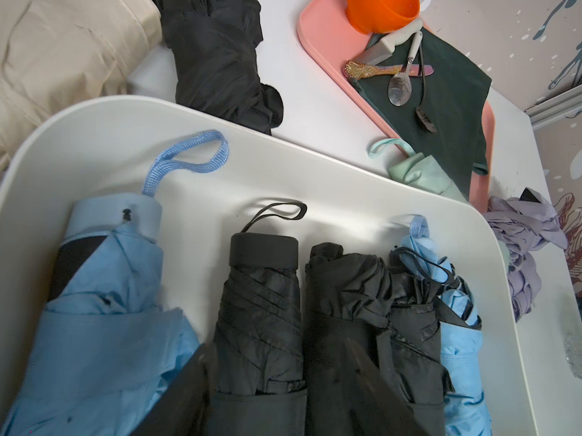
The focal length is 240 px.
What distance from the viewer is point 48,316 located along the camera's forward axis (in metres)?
0.10

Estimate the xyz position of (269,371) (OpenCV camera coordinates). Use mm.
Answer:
(-14, 89, 154)

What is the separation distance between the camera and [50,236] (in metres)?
0.12

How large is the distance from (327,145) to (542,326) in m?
0.47

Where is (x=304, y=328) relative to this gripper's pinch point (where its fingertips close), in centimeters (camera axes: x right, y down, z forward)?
(1.5, 3.2, 9.7)

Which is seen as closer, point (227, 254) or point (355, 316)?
point (355, 316)

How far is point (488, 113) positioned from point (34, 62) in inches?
25.07

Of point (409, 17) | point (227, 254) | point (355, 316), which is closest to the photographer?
point (355, 316)

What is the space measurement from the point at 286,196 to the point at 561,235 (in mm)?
410

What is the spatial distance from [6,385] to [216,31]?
0.729ft

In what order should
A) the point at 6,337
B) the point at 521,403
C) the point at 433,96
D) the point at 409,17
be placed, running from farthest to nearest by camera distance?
the point at 433,96
the point at 409,17
the point at 521,403
the point at 6,337

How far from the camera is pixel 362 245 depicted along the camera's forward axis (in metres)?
0.27

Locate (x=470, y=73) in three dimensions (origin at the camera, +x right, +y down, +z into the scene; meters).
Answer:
(0.317, -0.240, 0.447)

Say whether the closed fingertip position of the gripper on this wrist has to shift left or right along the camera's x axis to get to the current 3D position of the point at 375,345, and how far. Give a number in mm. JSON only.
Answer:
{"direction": "right", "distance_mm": 61}

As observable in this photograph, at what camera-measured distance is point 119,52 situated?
15.7 centimetres

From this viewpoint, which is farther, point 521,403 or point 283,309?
point 521,403

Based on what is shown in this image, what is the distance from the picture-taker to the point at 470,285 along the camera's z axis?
0.26 meters

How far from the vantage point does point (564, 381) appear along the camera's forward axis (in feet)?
1.37

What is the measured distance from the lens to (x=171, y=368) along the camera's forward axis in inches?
5.62

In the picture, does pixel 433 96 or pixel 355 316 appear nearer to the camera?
pixel 355 316

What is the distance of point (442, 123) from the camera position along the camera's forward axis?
0.40 metres

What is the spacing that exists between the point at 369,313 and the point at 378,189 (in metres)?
0.09

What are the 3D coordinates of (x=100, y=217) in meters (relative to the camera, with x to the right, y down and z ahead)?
(-0.100, 0.000, 0.123)

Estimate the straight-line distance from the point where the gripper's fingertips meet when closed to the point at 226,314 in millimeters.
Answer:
79

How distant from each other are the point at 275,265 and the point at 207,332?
0.226ft

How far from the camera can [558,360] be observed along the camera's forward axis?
1.392 feet

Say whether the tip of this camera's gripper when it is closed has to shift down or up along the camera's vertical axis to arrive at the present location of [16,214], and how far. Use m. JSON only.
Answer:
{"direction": "up", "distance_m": 0.050}
